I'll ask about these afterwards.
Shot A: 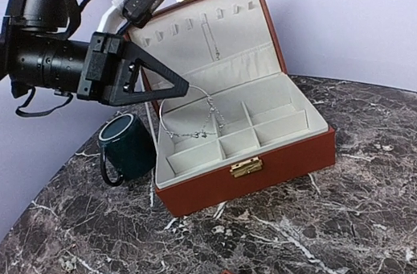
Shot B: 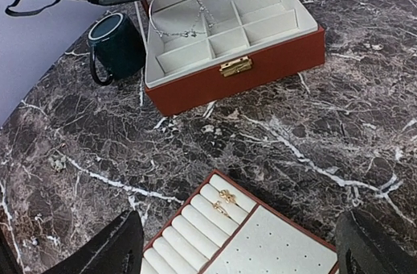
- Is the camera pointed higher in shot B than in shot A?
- No
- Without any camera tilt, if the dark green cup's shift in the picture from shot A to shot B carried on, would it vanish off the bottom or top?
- Top
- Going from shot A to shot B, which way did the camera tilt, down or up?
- Down
